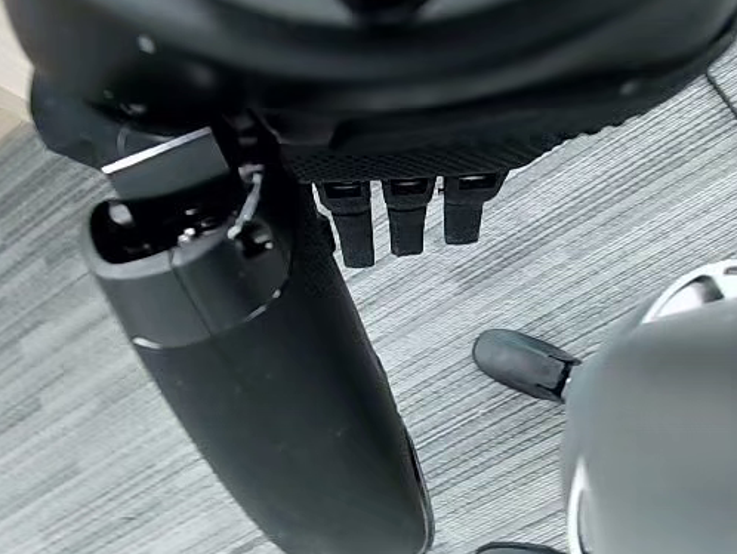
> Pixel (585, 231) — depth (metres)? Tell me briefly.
Close to 0.574 m.
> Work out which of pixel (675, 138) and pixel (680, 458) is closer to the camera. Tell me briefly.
Pretty sure it's pixel (680, 458).
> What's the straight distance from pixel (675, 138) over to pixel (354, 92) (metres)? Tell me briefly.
Straight line: 0.661 m.
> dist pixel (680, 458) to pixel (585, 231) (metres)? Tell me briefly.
That's roughly 0.518 m.
